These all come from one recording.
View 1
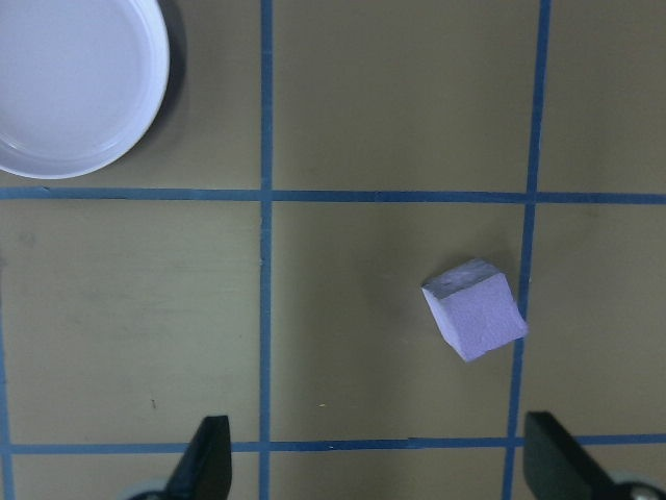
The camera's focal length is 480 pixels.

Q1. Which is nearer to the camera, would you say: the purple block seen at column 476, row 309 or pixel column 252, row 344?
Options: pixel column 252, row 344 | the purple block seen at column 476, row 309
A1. the purple block seen at column 476, row 309

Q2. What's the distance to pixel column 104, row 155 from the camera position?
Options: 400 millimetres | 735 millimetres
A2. 400 millimetres

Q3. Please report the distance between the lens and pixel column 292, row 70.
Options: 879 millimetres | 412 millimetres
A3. 412 millimetres

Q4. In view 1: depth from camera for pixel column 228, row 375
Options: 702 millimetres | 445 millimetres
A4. 445 millimetres

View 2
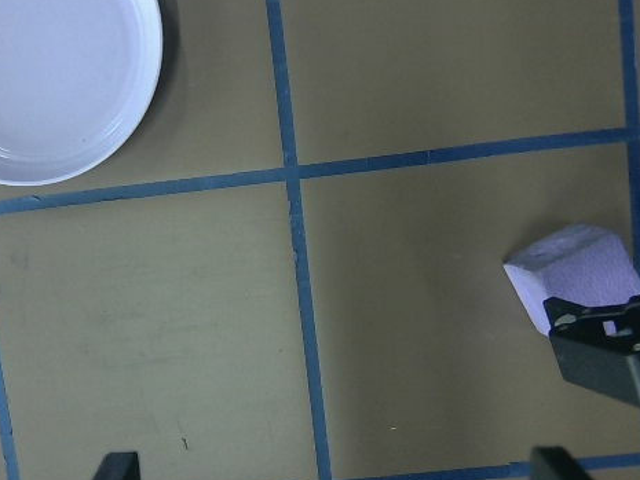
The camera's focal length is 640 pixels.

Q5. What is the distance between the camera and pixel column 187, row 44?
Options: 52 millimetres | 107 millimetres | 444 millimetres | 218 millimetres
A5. 444 millimetres

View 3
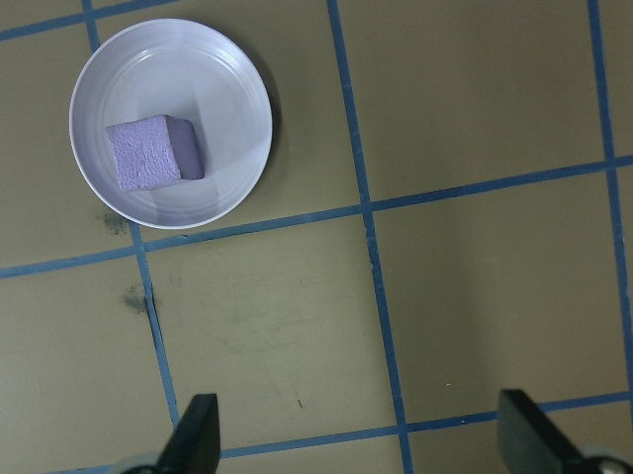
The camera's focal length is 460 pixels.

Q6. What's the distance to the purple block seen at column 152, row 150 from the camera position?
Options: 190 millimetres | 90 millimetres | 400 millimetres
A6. 400 millimetres

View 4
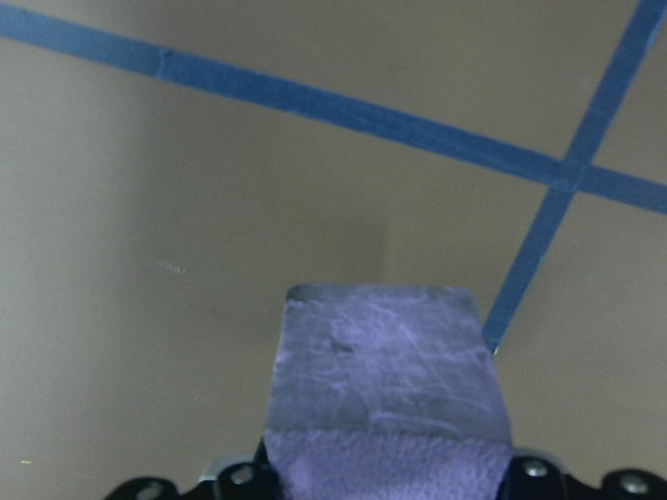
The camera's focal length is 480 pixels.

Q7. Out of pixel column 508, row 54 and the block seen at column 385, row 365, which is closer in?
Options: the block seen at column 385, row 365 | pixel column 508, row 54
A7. the block seen at column 385, row 365

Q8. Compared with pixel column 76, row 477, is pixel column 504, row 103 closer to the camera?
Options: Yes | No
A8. Yes

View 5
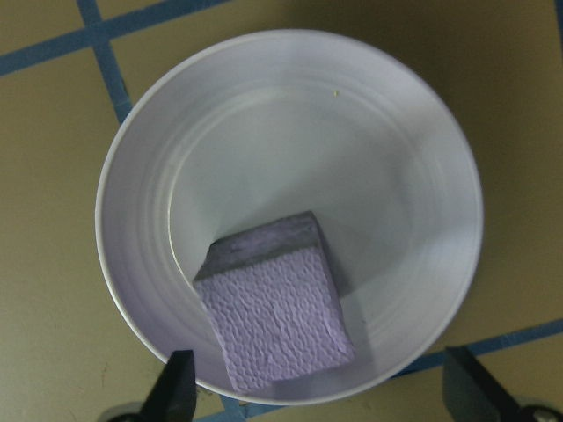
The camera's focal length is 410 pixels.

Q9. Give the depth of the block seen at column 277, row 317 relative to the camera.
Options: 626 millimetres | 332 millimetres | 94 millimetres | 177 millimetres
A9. 177 millimetres

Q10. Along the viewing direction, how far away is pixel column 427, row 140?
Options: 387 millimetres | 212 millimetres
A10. 212 millimetres

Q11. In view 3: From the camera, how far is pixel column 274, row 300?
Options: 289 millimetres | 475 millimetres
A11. 475 millimetres

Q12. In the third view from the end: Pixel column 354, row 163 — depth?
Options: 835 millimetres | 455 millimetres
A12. 455 millimetres

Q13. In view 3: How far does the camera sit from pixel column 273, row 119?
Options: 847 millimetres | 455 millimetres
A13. 455 millimetres

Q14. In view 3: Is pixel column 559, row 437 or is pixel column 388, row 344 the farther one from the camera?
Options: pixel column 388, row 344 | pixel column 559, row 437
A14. pixel column 388, row 344

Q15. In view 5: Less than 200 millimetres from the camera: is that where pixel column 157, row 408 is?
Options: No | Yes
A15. Yes

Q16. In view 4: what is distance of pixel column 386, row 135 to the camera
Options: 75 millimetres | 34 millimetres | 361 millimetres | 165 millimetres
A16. 165 millimetres

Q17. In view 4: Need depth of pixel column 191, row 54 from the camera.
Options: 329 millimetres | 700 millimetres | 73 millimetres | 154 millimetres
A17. 154 millimetres

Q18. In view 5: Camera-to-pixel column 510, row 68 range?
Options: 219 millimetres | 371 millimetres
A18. 219 millimetres

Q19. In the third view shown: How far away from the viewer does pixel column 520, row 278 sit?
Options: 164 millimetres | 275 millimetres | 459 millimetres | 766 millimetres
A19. 459 millimetres

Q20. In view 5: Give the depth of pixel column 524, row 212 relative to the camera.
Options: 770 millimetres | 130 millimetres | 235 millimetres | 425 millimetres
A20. 235 millimetres

